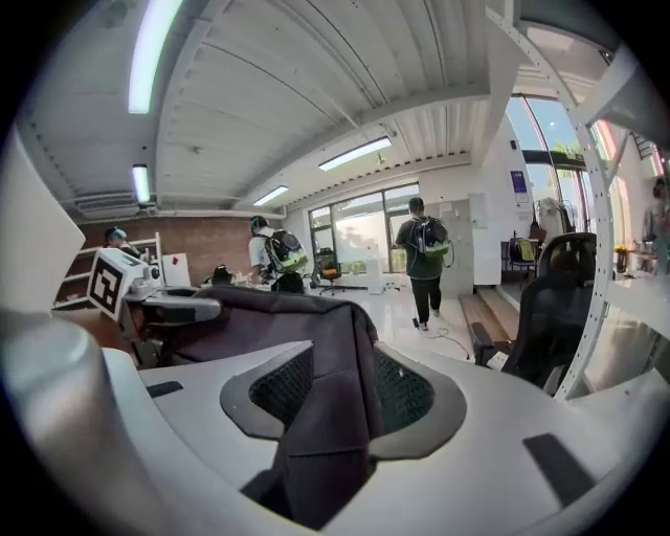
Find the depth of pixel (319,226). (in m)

~5.05m.

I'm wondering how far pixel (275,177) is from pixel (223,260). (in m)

~2.86m.

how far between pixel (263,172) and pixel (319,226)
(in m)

~2.53m.

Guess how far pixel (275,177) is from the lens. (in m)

~2.68m.

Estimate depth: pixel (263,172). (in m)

~2.76m.

